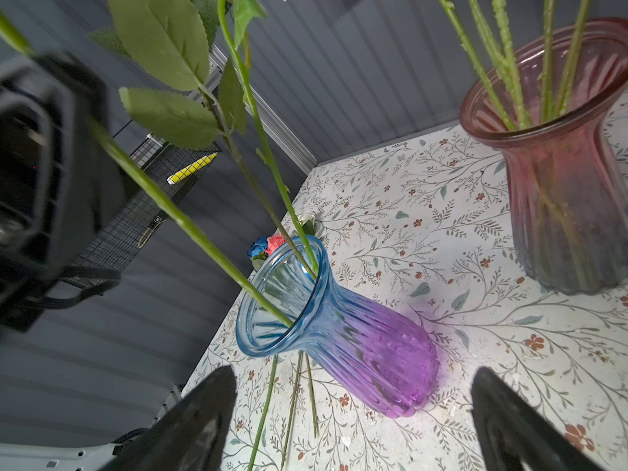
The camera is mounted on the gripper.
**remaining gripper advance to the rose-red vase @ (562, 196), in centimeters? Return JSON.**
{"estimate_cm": 12.6}

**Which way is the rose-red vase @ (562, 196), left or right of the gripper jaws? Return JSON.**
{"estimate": "right"}

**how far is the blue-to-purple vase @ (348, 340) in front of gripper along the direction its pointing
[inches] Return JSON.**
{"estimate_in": 4.2}

